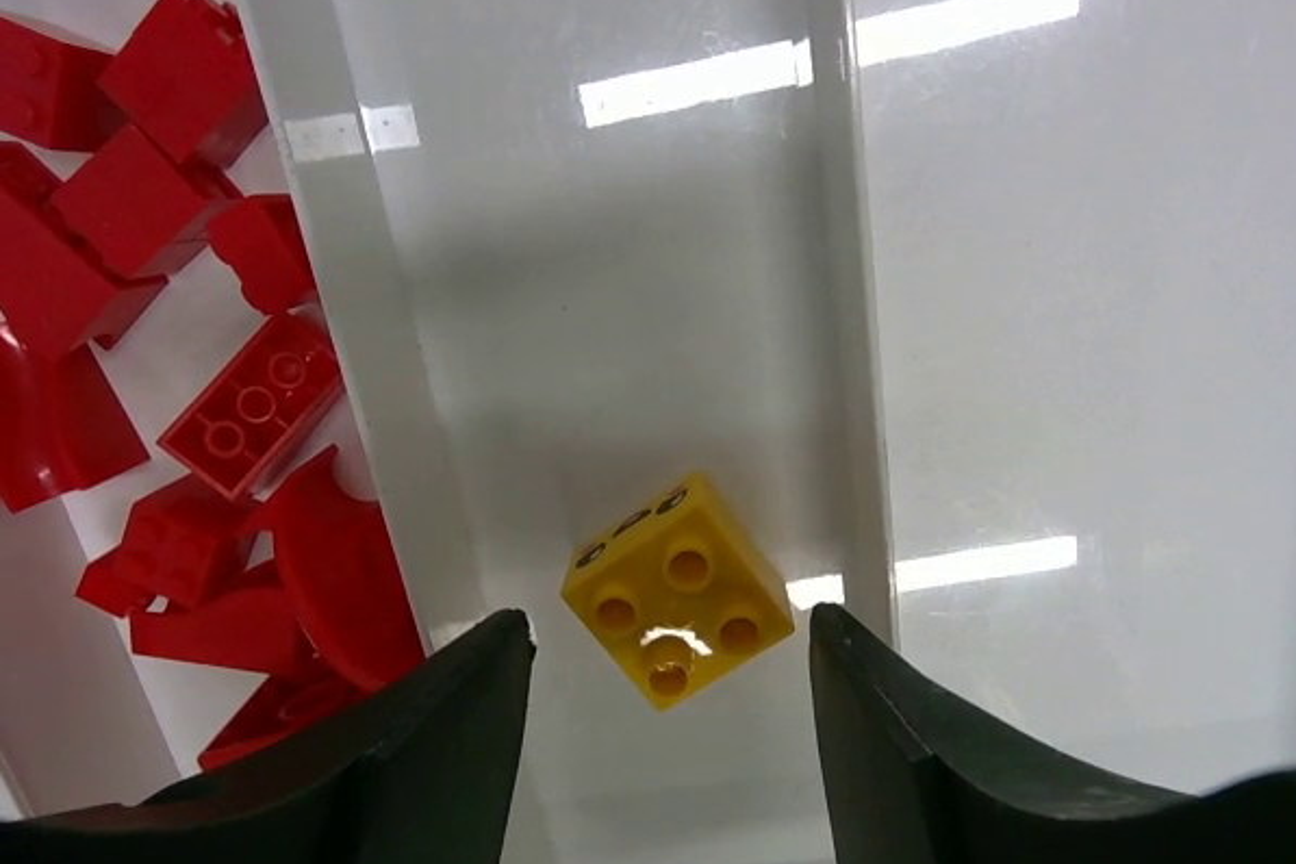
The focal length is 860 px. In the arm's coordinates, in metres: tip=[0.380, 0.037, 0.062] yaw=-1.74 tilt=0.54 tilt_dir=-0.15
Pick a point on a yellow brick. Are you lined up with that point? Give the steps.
Yellow brick: pixel (674, 589)
Where the gripper would land: (670, 614)
Offset right in the image ≈ 0.000 m
Offset up in the image ≈ 0.005 m
Image right, in the arm's axes = (cos(yaw), sin(yaw)) = (cos(-1.74), sin(-1.74)) = (-0.168, -0.986)
Image up, in the arm's axes = (-sin(yaw), cos(yaw)) = (0.986, -0.168)
Move = offset right × image right + offset up × image up = 0.000 × (-0.168, -0.986) + 0.005 × (0.986, -0.168) = (0.005, -0.001) m
New position = tip + move = (0.380, 0.037) + (0.005, -0.001) = (0.385, 0.036) m
Distance to move = √(0.005² + (-0.001)²) = 0.005 m
Lined up (within 0.02 m)? 0.005 < 0.02, so yes
